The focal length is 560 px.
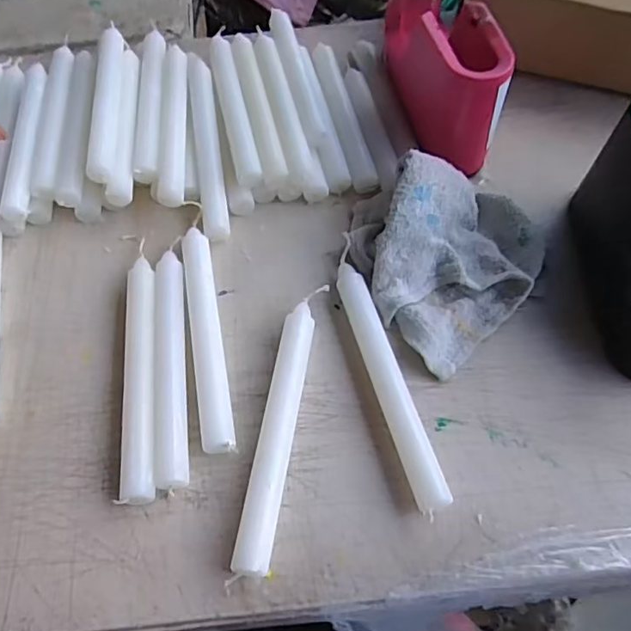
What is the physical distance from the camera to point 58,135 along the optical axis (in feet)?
1.669

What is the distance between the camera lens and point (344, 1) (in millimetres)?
1051

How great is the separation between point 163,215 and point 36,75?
0.215m

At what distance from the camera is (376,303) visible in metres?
0.440

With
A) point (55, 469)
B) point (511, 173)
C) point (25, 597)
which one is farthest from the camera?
point (511, 173)

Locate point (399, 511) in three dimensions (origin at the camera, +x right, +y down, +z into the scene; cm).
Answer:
(5.4, 12.6, 36.2)

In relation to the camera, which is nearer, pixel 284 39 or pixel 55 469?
pixel 55 469

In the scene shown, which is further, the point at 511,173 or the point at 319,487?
the point at 511,173

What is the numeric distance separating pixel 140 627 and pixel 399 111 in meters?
0.479

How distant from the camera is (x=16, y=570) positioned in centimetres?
33.8

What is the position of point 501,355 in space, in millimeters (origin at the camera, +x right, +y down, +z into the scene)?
(136, 30, 422)

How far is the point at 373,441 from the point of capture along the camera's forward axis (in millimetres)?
387

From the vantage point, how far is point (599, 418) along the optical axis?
39.6 cm

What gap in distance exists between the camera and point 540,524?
359 mm

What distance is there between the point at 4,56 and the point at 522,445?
664 millimetres

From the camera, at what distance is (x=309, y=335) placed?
1.362ft

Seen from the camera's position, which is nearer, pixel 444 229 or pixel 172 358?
pixel 172 358

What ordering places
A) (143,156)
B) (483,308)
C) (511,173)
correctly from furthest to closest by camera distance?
(511,173), (143,156), (483,308)

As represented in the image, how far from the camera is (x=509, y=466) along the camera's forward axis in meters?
0.380

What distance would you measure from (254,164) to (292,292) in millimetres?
120

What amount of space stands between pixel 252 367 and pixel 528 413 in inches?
7.80

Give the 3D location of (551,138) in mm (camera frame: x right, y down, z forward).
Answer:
(221, -166, 552)

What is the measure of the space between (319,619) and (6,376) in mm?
284
